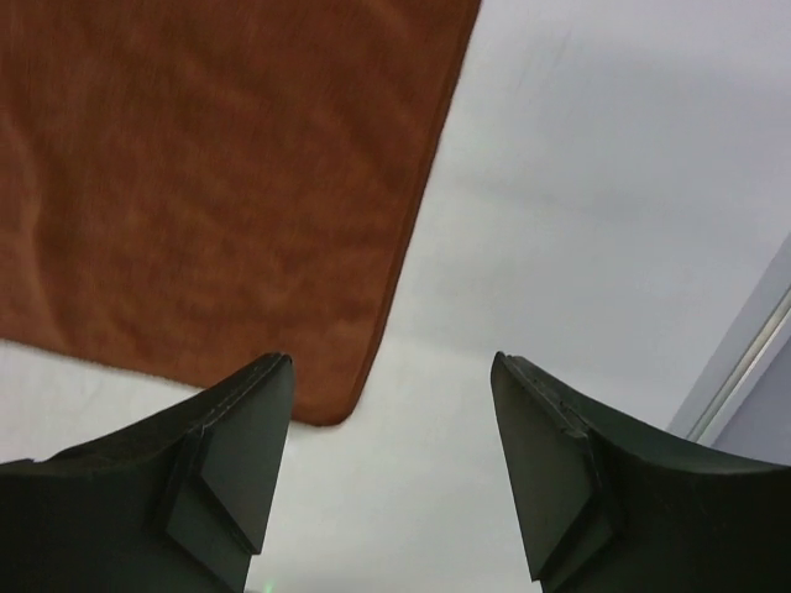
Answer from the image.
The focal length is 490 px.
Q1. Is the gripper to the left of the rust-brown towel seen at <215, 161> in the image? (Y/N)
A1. N.

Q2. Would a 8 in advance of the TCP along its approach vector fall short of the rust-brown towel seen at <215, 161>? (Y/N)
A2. N.

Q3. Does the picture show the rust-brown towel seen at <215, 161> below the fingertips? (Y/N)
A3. N.

